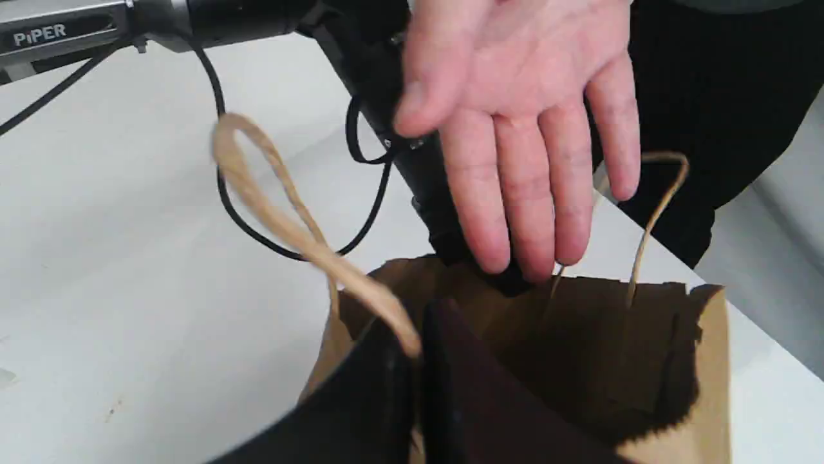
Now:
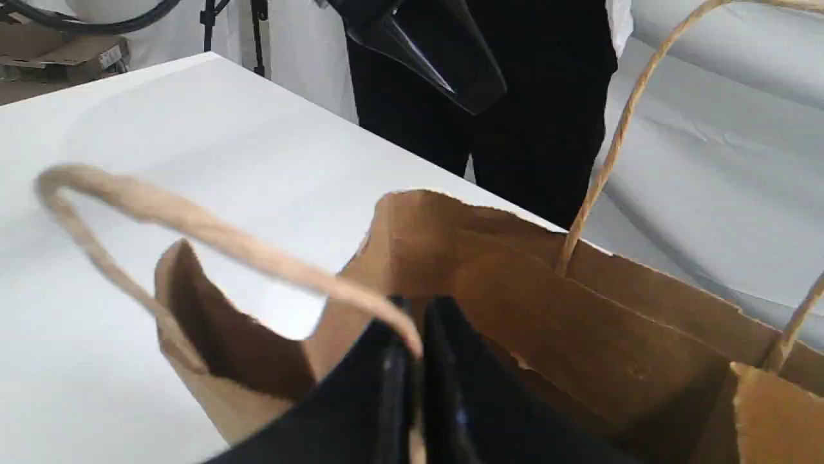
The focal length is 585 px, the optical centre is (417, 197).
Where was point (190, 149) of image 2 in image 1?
[315, 114]
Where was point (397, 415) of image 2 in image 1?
on the gripper
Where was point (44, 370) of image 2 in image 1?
[187, 326]
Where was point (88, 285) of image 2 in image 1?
[224, 250]
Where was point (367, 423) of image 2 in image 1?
on the gripper
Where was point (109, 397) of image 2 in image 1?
[233, 358]
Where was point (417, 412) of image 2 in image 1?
on the gripper
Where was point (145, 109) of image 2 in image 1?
[279, 63]
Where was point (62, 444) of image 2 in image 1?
[198, 393]
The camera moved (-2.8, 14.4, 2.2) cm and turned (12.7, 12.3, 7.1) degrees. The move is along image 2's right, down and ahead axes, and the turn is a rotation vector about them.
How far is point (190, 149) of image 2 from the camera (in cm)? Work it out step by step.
In image 1: (315, 114)
Lens distortion: small
With the camera's turn undone = (315, 114) rotated by (-12.7, -12.3, -7.1) degrees = (177, 266)
Parallax in y = 266 - 149 = 117 px
Pixels from centre = 266 - 197 = 69 px
Depth = (focal length × move down - pixels from centre × move ahead) / parallax = (585 × 14.4 - 69 × 2.2) / 117 = (8424 - 151.8) / 117 = 8272.2 / 117 = 70.7 cm
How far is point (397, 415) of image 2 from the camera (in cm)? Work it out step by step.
In image 1: it moves with the camera, so can't triangulate
Depth by eye ≈ 7.5 cm
